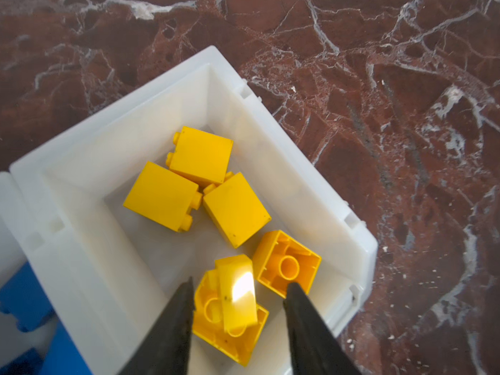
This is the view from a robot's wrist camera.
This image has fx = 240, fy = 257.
I'm teleoperating. How do I nudge the gripper in its own frame to get to the yellow brick at pixel column 199, row 160?
A: left 3cm, then up 1cm, then forward 9cm
B: right 3cm, then up 1cm, then forward 9cm
Answer: A
Operator question: is the yellow lego at pixel column 163, row 197 on the right of the gripper?
A: No
B: Yes
Answer: A
How far forward is the yellow lego at pixel column 163, row 197, measured from the fingertips along where the gripper points?
A: 7cm
B: 16cm
Answer: A
